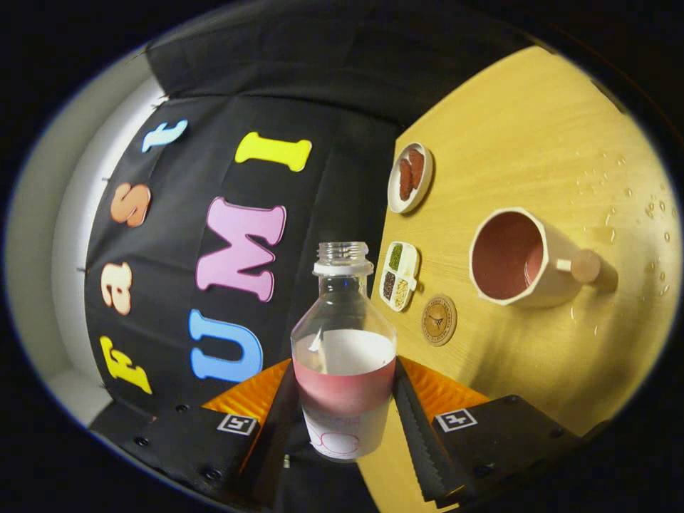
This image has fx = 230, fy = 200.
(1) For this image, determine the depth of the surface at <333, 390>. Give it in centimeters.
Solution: 10.2 cm.
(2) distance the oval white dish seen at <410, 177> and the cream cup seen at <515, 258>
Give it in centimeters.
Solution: 46.0 cm.
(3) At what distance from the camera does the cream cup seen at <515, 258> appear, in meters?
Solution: 0.185 m.
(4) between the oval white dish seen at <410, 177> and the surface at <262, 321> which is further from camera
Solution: The surface at <262, 321>.
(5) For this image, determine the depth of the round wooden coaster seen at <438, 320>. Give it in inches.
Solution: 14.3 in.
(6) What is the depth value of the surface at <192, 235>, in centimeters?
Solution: 71.0 cm.
